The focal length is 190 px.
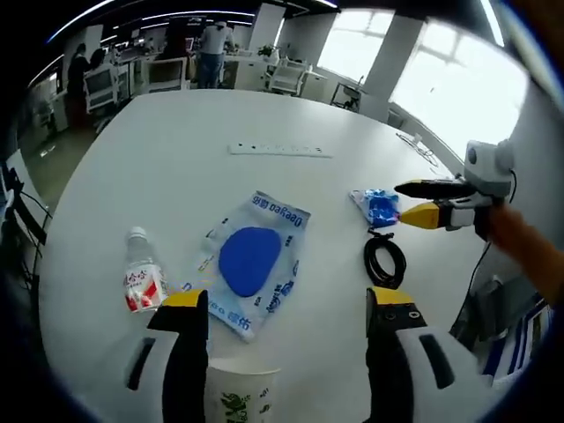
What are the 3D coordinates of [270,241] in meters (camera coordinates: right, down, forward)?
(-0.023, 0.047, 0.268)

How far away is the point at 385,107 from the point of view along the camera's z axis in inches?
53.01

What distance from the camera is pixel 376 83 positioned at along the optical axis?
2203 millimetres

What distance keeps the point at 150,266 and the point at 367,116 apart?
5.261ft

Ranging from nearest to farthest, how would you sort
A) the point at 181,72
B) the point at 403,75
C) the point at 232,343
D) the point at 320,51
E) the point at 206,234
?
the point at 232,343, the point at 206,234, the point at 181,72, the point at 403,75, the point at 320,51

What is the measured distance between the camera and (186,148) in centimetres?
37.0

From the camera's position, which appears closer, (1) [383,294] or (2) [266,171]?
(1) [383,294]

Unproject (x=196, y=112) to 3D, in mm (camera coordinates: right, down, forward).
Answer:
(-303, -328, 509)

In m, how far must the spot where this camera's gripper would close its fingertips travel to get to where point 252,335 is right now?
0.11

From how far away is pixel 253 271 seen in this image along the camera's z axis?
230 millimetres

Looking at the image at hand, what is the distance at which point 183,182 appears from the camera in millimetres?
303

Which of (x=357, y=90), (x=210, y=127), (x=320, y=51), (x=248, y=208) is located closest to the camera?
(x=248, y=208)

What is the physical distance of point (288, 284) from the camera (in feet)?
0.77

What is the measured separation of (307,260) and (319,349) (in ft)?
0.45

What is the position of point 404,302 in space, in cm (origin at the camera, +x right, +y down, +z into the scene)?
(6.7, 5.2, 8.0)

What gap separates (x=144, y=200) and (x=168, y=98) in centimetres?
61.7

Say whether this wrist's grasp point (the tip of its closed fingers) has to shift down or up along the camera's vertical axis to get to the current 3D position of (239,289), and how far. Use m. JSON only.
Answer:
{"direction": "down", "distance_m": 0.047}

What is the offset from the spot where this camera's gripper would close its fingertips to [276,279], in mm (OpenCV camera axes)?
(-12, 43, 112)

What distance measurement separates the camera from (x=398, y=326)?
6.2 centimetres

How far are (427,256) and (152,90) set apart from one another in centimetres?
243.3

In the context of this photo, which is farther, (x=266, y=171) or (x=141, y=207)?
(x=266, y=171)

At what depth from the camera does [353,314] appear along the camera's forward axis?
0.756 feet

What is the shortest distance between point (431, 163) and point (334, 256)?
4.245ft

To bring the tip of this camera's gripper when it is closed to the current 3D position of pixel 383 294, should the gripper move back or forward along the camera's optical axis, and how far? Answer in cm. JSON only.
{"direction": "back", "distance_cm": 3.2}

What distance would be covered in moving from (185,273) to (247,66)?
10.232 ft

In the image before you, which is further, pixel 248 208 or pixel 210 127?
pixel 210 127

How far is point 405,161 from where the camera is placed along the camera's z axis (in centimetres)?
76.3
